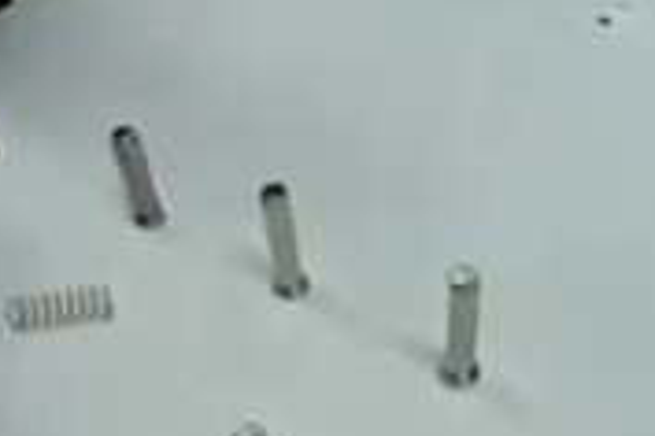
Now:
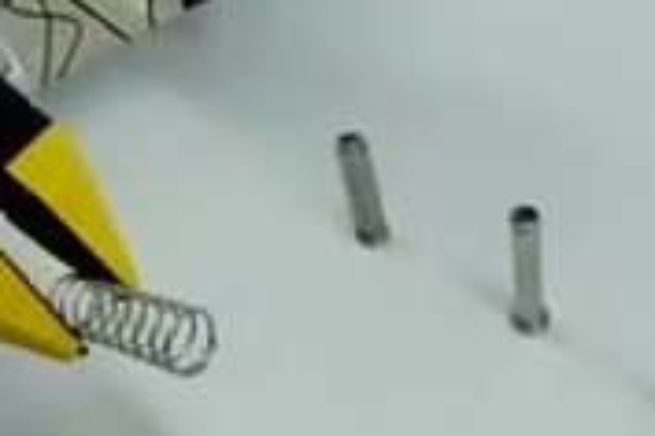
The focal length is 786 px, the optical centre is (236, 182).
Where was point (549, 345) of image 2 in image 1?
[309, 308]
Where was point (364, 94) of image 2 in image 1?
[148, 88]
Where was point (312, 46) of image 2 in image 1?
[102, 47]
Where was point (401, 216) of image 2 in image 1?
[174, 199]
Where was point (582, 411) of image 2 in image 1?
[338, 363]
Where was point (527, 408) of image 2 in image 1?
[287, 363]
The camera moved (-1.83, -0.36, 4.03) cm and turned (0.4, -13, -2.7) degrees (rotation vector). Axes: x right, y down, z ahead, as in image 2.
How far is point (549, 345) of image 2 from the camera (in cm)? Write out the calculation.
Same point in image 1: (309, 308)
Lens distortion: too large to triangulate
Estimated depth ≈ 29.0 cm
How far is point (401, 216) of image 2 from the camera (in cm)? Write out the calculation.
Same point in image 1: (174, 199)
Lens distortion: small
Corrected for the turn = (174, 199) rotated by (-0.4, 13, 2.7) degrees = (352, 206)
Shift in x = 352 − 401 = -49 px
Pixels from centre = 352 − 236 = 116 px
Depth = (focal length × move right − pixels from centre × move ahead) ÷ shift = (786 × (-1.83) − 116 × 4.03) ÷ (-49) = (-1438.38 − 467.48) ÷ (-49) = -1905.86 ÷ (-49) = 38.9 cm
